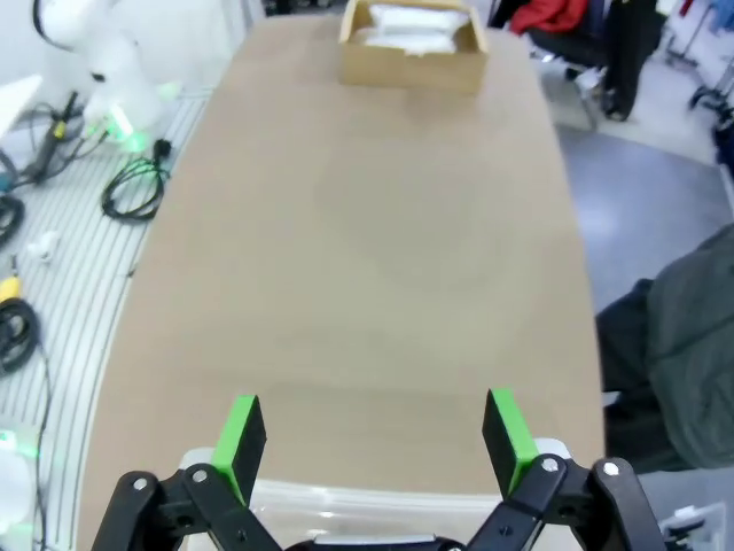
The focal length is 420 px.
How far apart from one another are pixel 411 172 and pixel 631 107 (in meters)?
2.194

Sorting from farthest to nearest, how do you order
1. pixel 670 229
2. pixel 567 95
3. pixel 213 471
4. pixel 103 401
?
pixel 567 95 > pixel 670 229 > pixel 103 401 > pixel 213 471

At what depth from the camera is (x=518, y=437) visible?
0.355 ft

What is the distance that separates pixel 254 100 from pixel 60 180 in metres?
0.522

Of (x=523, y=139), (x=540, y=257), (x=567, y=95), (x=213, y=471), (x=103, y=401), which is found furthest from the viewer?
(x=567, y=95)

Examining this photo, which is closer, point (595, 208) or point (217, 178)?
point (217, 178)

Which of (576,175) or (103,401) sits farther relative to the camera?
(576,175)

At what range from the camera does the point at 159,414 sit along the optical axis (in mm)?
415

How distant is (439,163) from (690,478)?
1.590 m

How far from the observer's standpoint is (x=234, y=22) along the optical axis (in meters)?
1.655

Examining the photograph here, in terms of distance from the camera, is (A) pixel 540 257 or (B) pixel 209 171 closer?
(A) pixel 540 257

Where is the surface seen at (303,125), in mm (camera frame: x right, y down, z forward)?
(-99, -249, 618)

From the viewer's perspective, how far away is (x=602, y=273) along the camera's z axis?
156.3 cm

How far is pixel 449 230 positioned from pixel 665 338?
0.380 meters

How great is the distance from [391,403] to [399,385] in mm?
22

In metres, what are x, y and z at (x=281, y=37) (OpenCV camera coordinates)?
(-0.177, -0.514, 0.752)

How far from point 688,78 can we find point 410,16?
11.225ft

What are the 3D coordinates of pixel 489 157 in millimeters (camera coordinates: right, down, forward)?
(183, -191, 591)

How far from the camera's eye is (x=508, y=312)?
1.570ft

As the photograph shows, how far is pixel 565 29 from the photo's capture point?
1.692m

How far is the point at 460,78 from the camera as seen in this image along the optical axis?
63.3 cm

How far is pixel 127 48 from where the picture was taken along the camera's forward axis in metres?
0.649

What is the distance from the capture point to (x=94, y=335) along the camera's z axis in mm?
597
